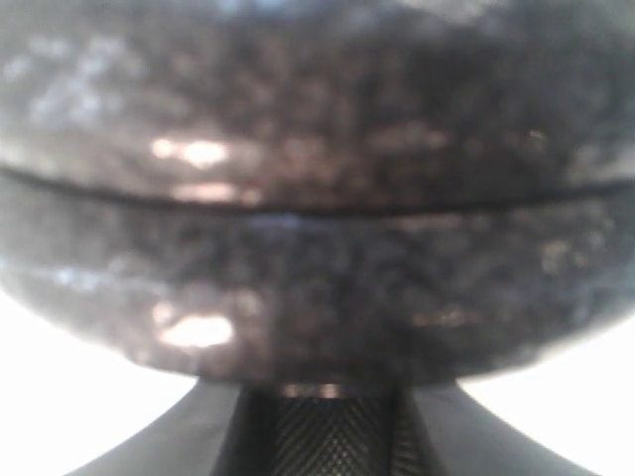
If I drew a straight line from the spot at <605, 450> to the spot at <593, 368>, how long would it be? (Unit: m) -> 0.028 m.
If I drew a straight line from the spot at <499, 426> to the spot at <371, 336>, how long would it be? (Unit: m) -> 0.022 m.
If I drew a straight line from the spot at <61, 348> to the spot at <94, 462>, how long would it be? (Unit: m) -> 0.140 m.
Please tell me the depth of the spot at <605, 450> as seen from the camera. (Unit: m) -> 0.164 m.
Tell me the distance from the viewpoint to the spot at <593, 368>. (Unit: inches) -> 6.5 in.
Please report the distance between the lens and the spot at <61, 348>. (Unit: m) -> 0.184 m.
